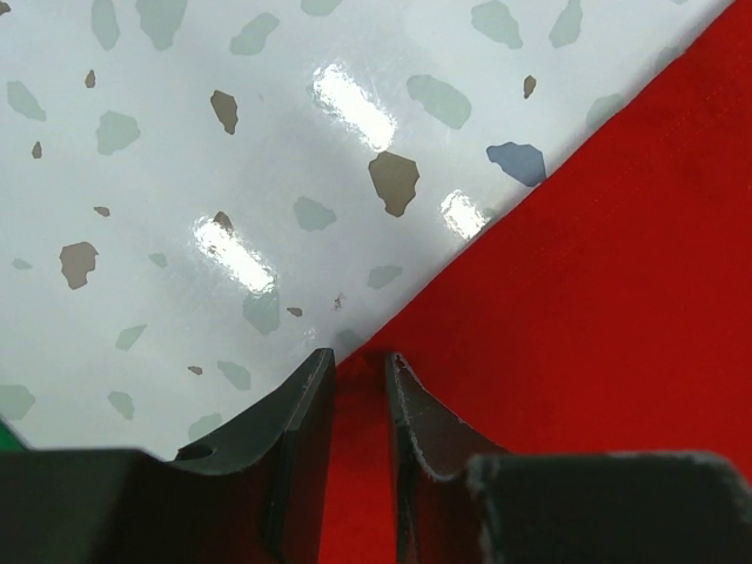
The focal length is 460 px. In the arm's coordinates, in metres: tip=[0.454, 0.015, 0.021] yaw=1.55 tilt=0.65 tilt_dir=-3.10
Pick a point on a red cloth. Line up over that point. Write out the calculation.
Red cloth: at (589, 328)
Spot straight below the gripper: (359, 357)
Offset right in the image: about 0.074 m
Offset up in the image: about 0.012 m
Image right, in the arm's axes = (cos(yaw), sin(yaw)) = (cos(1.55), sin(1.55)) = (0.021, 1.000)
Image up, in the arm's axes = (-sin(yaw), cos(yaw)) = (-1.000, 0.021)
Move = offset right * image right + offset up * image up = 0.074 * (0.021, 1.000) + 0.012 * (-1.000, 0.021) = (-0.010, 0.074) m
New position = tip + move = (0.454, 0.015) + (-0.010, 0.074) = (0.444, 0.089) m
Length of the move = sqrt((-0.010)^2 + 0.074^2) = 0.075 m
Lined up already (within 0.02 m)? 0.075 >= 0.02, so no
